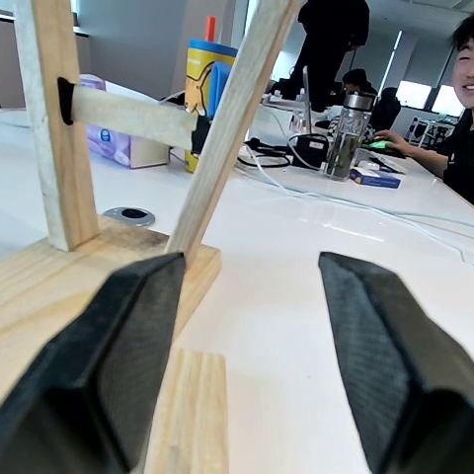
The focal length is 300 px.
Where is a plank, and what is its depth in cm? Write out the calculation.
Location: (273, 20)
Endpoints: (214, 119), (245, 132)
Span in pixels = √((245 - 214)² + (132 - 119)²) = 34 px
Real span ≈ 2.0 cm
Depth = focal length × real span / span in pixels = 300 × 2.0 / 34 = 17.6 cm
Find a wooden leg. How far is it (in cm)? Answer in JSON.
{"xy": [46, 43], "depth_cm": 19.2}
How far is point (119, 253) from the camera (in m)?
0.242
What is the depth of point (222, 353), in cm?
20.0
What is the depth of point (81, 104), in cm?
21.0
